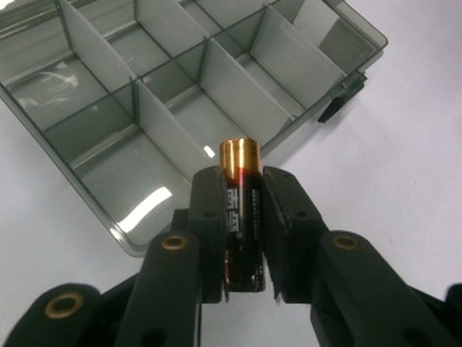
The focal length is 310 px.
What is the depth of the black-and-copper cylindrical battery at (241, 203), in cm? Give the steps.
True size: about 4.4 cm
Edges: (239, 139), (246, 290)
Size in the image = sqrt((246 - 239)^2 + (290 - 139)^2) = 151 px
Depth = focal length * true size / size in the image = 310 * 4.4 / 151 = 9.0 cm
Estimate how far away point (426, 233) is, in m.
0.204
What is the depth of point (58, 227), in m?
0.156
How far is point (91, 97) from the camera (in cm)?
18.4
